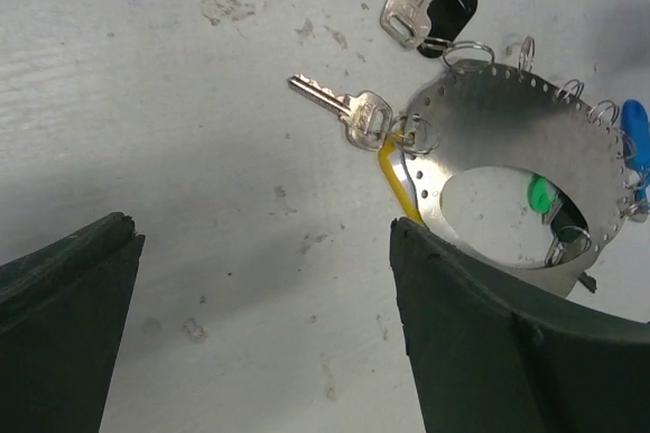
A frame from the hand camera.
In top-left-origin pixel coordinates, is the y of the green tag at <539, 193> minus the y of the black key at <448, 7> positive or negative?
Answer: positive
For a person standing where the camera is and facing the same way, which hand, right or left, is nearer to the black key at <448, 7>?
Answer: right
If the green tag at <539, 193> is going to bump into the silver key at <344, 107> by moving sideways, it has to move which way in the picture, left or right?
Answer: left
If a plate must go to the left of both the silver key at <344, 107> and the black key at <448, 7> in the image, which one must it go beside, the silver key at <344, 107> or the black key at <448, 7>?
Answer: the silver key
